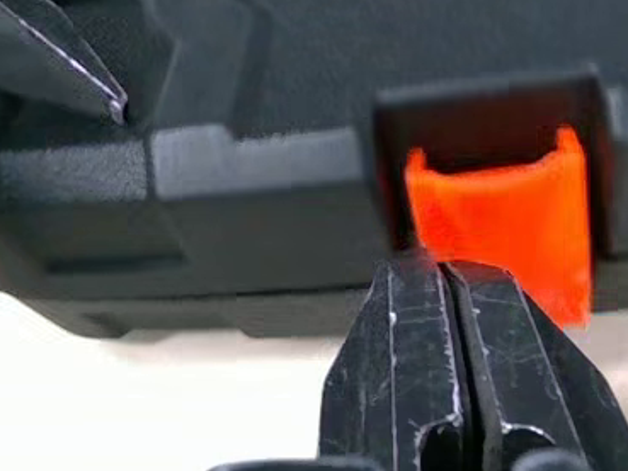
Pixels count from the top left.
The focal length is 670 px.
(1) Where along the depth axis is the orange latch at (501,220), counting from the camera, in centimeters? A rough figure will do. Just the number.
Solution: 10
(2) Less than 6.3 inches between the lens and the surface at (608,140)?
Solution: Yes
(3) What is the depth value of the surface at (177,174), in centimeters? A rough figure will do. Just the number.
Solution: 12
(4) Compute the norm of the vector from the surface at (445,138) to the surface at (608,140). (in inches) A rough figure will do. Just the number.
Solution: 1
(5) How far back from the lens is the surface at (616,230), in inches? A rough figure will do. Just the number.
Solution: 4
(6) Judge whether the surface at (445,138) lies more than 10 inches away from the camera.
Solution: No
